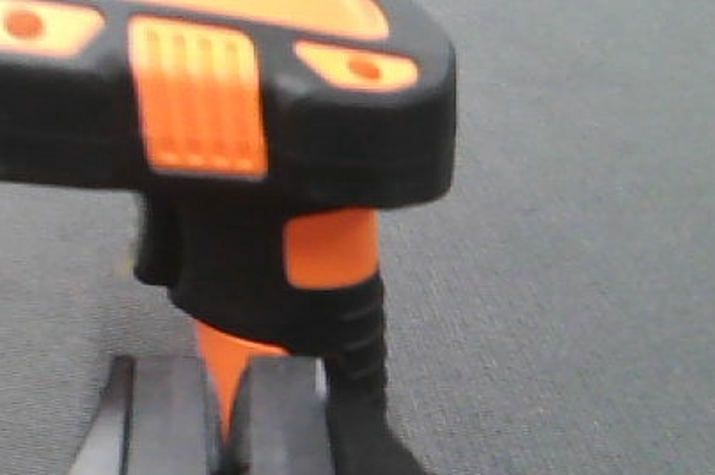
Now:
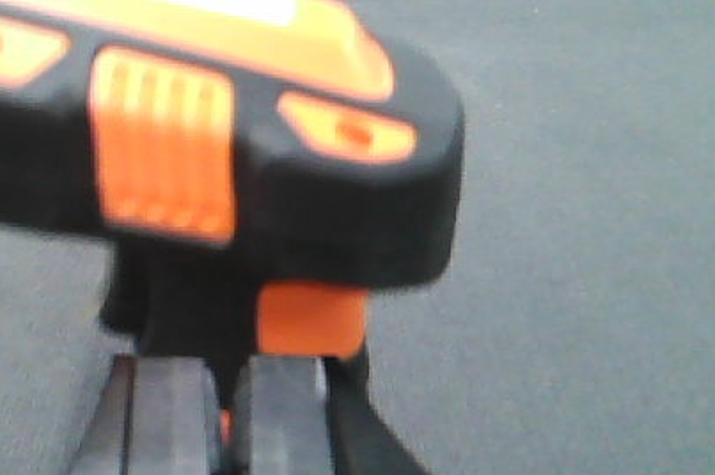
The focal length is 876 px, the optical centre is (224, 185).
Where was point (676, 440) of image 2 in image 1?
[656, 336]
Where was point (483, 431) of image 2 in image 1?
[479, 350]
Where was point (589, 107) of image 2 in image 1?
[535, 47]
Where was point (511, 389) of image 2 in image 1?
[500, 310]
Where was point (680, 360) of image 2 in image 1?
[649, 266]
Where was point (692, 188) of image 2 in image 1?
[640, 111]
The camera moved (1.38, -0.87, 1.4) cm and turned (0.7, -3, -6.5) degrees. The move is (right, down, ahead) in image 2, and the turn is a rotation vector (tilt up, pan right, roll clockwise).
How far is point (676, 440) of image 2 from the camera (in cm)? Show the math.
In image 1: (656, 336)
Lens distortion: small
With the camera's turn undone = (656, 336) rotated by (-0.7, 3, 6.5) degrees = (694, 403)
Shift in y = 403 - 440 = -37 px
Pixels from centre = 403 - 185 = 218 px
Depth = (focal length × move down - pixels from centre × move ahead) / shift = (876 × (-0.87) - 218 × 1.4) / (-37) = (-762.12 - 305.2) / (-37) = -1067.32 / (-37) = 28.8 cm
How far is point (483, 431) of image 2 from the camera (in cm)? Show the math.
In image 1: (479, 350)
Lens distortion: small
With the camera's turn undone = (479, 350) rotated by (-0.7, 3, 6.5) degrees = (509, 395)
Shift in y = 395 - 431 = -36 px
Pixels from centre = 395 - 185 = 210 px
Depth = (focal length × move down - pixels from centre × move ahead) / shift = (876 × (-0.87) - 210 × 1.4) / (-36) = (-762.12 - 294) / (-36) = -1056.12 / (-36) = 29.3 cm
